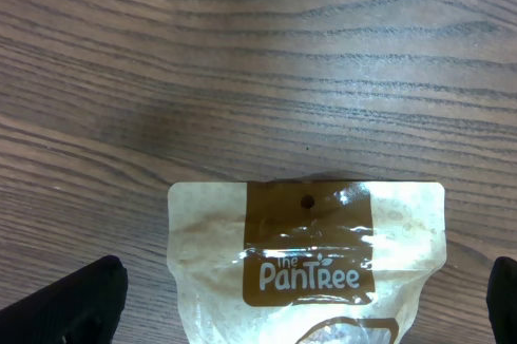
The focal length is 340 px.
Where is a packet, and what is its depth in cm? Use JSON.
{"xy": [305, 259], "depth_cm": 18.5}
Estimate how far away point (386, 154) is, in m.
0.20
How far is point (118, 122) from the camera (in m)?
0.18
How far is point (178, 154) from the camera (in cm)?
18.8
